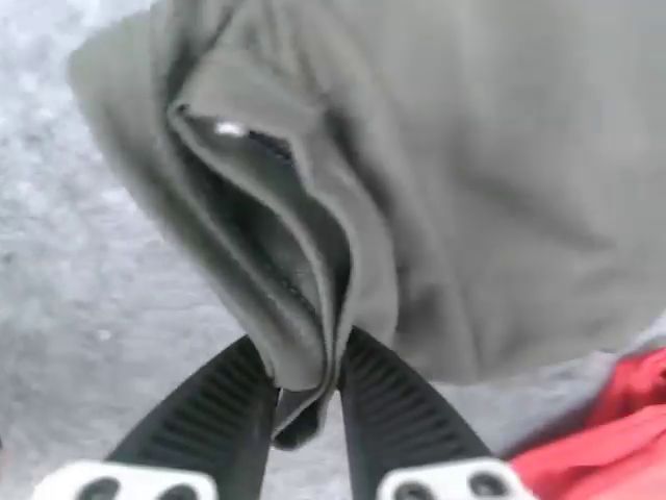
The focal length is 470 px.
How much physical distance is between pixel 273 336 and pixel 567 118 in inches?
4.41

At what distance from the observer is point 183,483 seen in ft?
0.24

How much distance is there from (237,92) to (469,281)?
3.78 inches

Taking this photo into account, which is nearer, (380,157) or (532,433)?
(380,157)

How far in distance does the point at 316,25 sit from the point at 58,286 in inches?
4.07

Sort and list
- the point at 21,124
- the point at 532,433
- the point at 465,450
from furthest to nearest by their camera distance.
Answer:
the point at 532,433 → the point at 21,124 → the point at 465,450

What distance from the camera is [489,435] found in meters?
0.20

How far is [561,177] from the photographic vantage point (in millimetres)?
153

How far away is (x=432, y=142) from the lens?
0.461 feet

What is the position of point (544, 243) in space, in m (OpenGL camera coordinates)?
(0.069, 0.002, -0.161)

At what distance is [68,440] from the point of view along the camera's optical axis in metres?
0.16

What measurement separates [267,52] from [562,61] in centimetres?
8.7

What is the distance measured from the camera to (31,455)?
0.509 feet

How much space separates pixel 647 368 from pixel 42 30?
0.24 meters

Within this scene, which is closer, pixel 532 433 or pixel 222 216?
pixel 222 216

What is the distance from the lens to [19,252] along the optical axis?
13.1 cm

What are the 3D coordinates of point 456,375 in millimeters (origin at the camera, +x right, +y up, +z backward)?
(41, -45, -169)

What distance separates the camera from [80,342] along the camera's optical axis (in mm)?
145

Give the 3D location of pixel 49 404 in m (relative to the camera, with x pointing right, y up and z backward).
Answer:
(-0.094, -0.049, -0.150)

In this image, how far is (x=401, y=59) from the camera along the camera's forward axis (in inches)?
5.10

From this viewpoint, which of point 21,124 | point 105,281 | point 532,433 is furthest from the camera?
point 532,433

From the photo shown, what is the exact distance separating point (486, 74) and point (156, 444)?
12.5cm

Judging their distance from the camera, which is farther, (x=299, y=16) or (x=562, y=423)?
(x=562, y=423)
